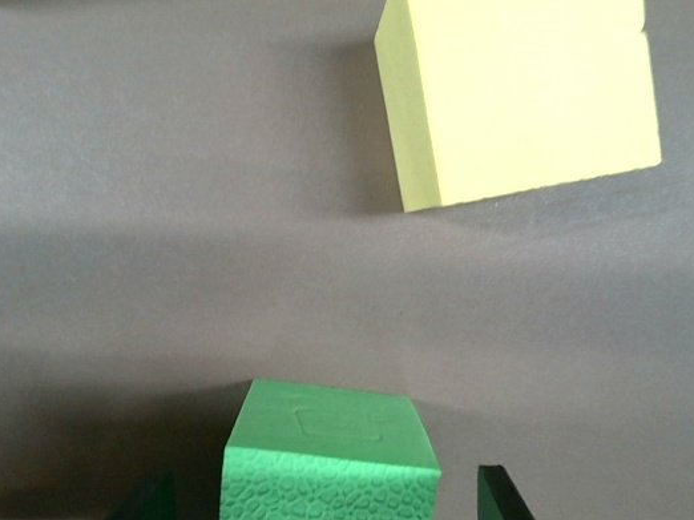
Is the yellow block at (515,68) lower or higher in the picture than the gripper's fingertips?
higher
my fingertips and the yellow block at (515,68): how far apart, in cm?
~13.0cm
